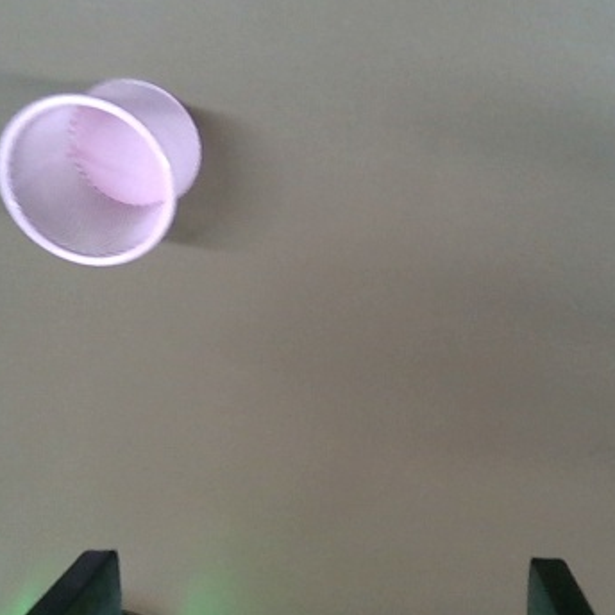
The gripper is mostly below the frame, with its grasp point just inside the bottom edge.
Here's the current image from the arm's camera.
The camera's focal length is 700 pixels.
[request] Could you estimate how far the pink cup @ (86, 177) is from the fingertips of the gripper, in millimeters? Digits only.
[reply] 371
